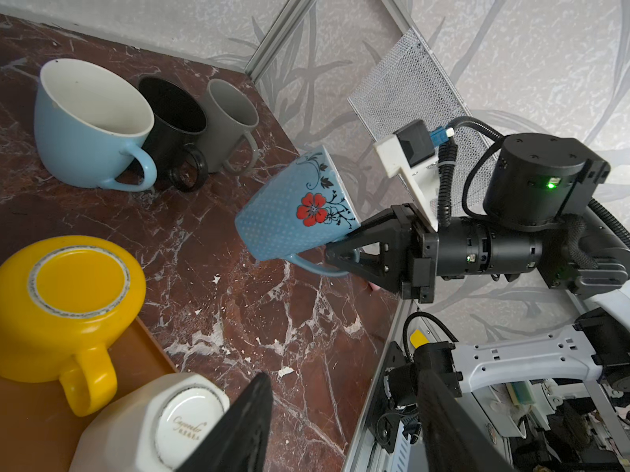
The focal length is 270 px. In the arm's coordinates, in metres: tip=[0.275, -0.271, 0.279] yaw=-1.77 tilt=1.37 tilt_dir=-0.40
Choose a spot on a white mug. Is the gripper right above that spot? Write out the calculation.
White mug: at (151, 428)
Spot straight below the gripper: (171, 456)
Offset right in the picture ≈ -0.018 m
Offset up in the picture ≈ 0.012 m
Picture right, in the arm's axes = (cos(yaw), sin(yaw)) = (cos(-1.77), sin(-1.77)) = (-0.198, -0.980)
Picture up, in the arm's axes = (-sin(yaw), cos(yaw)) = (0.980, -0.198)
Move = offset right × picture right + offset up × picture up = -0.018 × (-0.198, -0.980) + 0.012 × (0.980, -0.198) = (0.015, 0.015) m
Goal = tip + move = (0.275, -0.271) + (0.015, 0.015) = (0.290, -0.256) m
Distance to move = √(0.015² + 0.015²) = 0.021 m
Lined up (within 0.02 m)? 0.021 ≥ 0.02, so no
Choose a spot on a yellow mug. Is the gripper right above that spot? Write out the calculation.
Yellow mug: at (64, 297)
Spot straight below the gripper: (171, 456)
Offset right in the picture ≈ -0.098 m
Offset up in the picture ≈ 0.069 m
Picture right, in the arm's axes = (cos(yaw), sin(yaw)) = (cos(-1.77), sin(-1.77)) = (-0.198, -0.980)
Picture up, in the arm's axes = (-sin(yaw), cos(yaw)) = (0.980, -0.198)
Move = offset right × picture right + offset up × picture up = -0.098 × (-0.198, -0.980) + 0.069 × (0.980, -0.198) = (0.087, 0.082) m
Goal = tip + move = (0.275, -0.271) + (0.087, 0.082) = (0.362, -0.189) m
Distance to move = √(0.087² + 0.082²) = 0.120 m
Lined up (within 0.02 m)? 0.120 ≥ 0.02, so no
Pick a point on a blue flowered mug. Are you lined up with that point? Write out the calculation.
Blue flowered mug: at (298, 213)
Spot straight below the gripper: (171, 456)
Offset right in the picture ≈ 0.002 m
Offset up in the picture ≈ 0.144 m
Picture right, in the arm's axes = (cos(yaw), sin(yaw)) = (cos(-1.77), sin(-1.77)) = (-0.198, -0.980)
Picture up, in the arm's axes = (-sin(yaw), cos(yaw)) = (0.980, -0.198)
Move = offset right × picture right + offset up × picture up = 0.002 × (-0.198, -0.980) + 0.144 × (0.980, -0.198) = (0.141, -0.030) m
Goal = tip + move = (0.275, -0.271) + (0.141, -0.030) = (0.416, -0.301) m
Distance to move = √(0.141² + (-0.030)²) = 0.144 m
Lined up (within 0.02 m)? 0.144 ≥ 0.02, so no
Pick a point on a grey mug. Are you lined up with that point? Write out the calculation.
Grey mug: at (225, 118)
Spot straight below the gripper: (171, 456)
Offset right in the picture ≈ -0.089 m, ignoring height (the point only appears right of the landing spot because of the viewpoint)
Offset up in the picture ≈ 0.348 m
Picture right, in the arm's axes = (cos(yaw), sin(yaw)) = (cos(-1.77), sin(-1.77)) = (-0.198, -0.980)
Picture up, in the arm's axes = (-sin(yaw), cos(yaw)) = (0.980, -0.198)
Move = offset right × picture right + offset up × picture up = -0.089 × (-0.198, -0.980) + 0.348 × (0.980, -0.198) = (0.359, 0.018) m
Goal = tip + move = (0.275, -0.271) + (0.359, 0.018) = (0.634, -0.253) m
Distance to move = √(0.359² + 0.018²) = 0.359 m
Lined up (within 0.02 m)? 0.359 ≥ 0.02, so no
